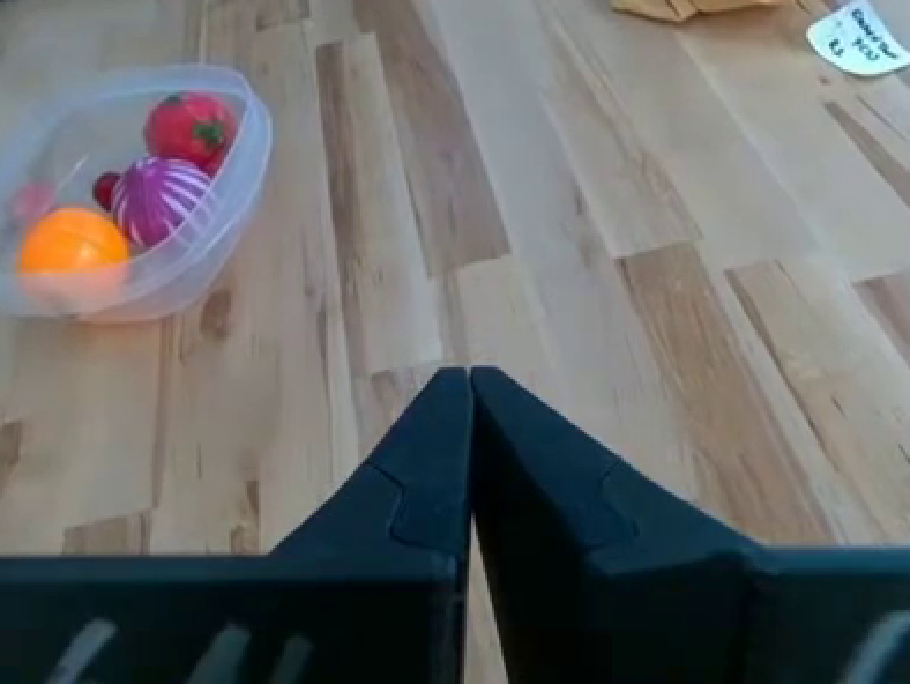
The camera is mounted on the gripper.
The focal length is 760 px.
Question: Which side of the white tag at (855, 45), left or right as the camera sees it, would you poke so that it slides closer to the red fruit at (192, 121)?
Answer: right

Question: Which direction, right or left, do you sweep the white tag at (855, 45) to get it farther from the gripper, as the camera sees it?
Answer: right

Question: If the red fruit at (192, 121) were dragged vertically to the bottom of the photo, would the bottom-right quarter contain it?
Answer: no

